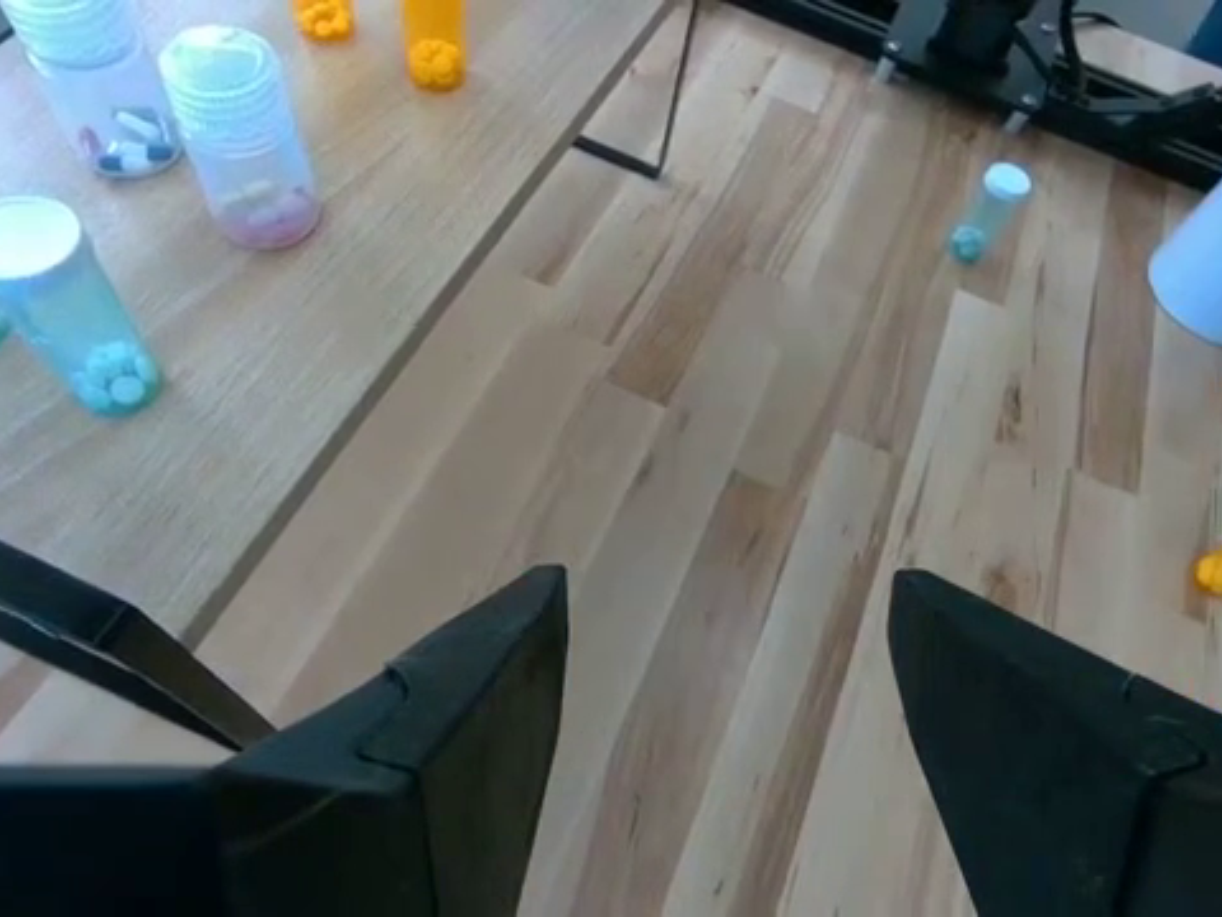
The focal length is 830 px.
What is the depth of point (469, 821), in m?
0.067
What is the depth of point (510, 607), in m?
0.090
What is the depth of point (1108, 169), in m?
0.623
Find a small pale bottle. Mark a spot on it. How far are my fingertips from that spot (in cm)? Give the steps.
Where the fingertips would meet: at (747, 609), depth ≈ 11.0 cm
Small pale bottle: at (220, 62), depth ≈ 23.4 cm
Forward = object depth - fingertip depth = 23.4 - 11.0 = 12.4 cm
Right of the fingertips ≈ -13.9 cm
Down from the fingertips ≈ -13.5 cm
Straight-line distance = √(forward² + right² + down²) = √(12.4² + (-13.9)² + (-13.5)²) = 23.0 cm
